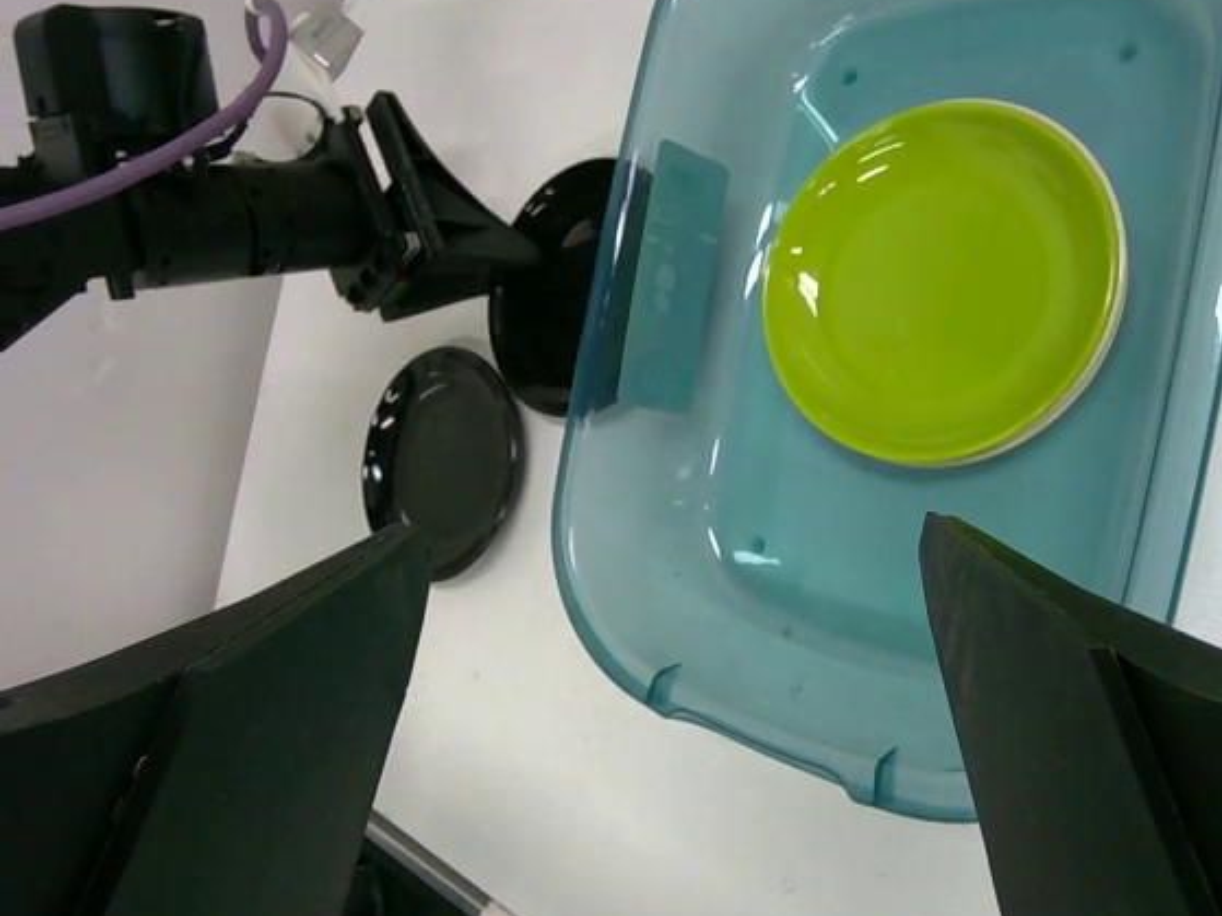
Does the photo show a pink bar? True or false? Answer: False.
